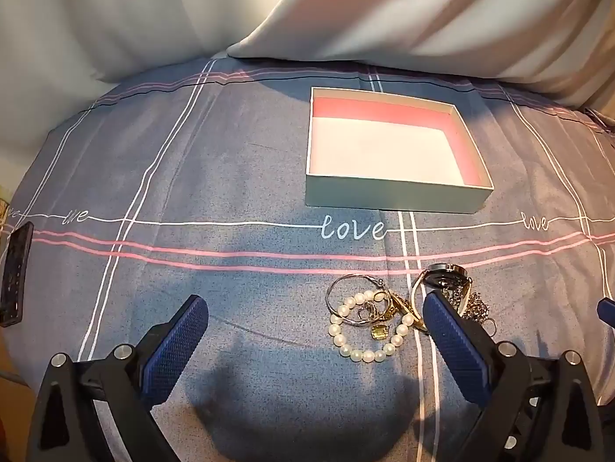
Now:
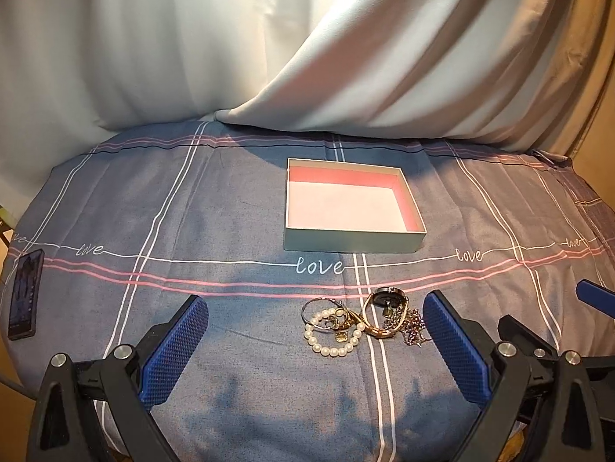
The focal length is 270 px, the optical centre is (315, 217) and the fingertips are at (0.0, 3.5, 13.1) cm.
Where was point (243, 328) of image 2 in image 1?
[244, 318]
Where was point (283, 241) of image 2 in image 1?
[305, 193]
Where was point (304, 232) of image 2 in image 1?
[332, 182]
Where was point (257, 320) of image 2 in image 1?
[263, 307]
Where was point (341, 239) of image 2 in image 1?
[382, 191]
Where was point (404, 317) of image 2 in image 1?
[465, 304]
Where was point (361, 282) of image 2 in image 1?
[408, 252]
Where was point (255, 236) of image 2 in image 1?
[266, 188]
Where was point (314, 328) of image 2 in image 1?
[342, 321]
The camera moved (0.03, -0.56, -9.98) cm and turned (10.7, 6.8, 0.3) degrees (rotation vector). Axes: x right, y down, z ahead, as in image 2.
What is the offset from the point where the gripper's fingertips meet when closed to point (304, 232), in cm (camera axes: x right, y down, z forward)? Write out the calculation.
Match in image 1: (332, 182)
Lens distortion: small
Corrected for the turn = (332, 182) rotated by (-10.7, -6.8, -0.3) degrees = (300, 233)
Parallax in x = 300 - 304 = -4 px, too small to triangulate
Depth by eye ~ 34.2 cm
Right of the camera = (x - centre x) * depth / focal length = (304 - 315) * 34.2 / 270 = -1.4 cm
Down from the camera = (y - centre y) * depth / focal length = (232 - 217) * 34.2 / 270 = 1.9 cm
Offset = (right, down, depth) - fingertips = (-1.4, 1.9, 34.2) - (0.0, 3.5, 13.1) = (-1.4, -1.6, 21.1) cm
Would the fingertips close on that exact spot? no
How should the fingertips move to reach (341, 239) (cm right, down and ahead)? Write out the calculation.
Match in image 1: (382, 191)
Lens distortion: small
Corrected for the turn = (382, 191) rotated by (-10.7, -6.8, -0.3) degrees = (349, 241)
Parallax in x = 349 - 341 = 8 px, too small to triangulate
Depth by eye ~ 35.4 cm
Right of the camera = (x - centre x) * depth / focal length = (341 - 315) * 35.4 / 270 = 3.4 cm
Down from the camera = (y - centre y) * depth / focal length = (239 - 217) * 35.4 / 270 = 2.9 cm
Offset = (right, down, depth) - fingertips = (3.4, 2.9, 35.4) - (0.0, 3.5, 13.1) = (3.4, -0.6, 22.3) cm
Would the fingertips close on that exact spot? no
